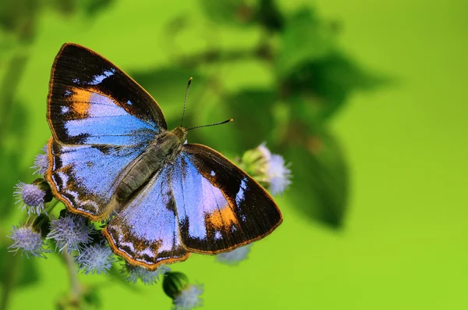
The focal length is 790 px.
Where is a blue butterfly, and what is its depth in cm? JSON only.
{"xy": [143, 169], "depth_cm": 10.5}
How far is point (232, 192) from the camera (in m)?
0.100
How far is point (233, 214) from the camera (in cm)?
9.9
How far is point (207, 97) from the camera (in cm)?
15.0
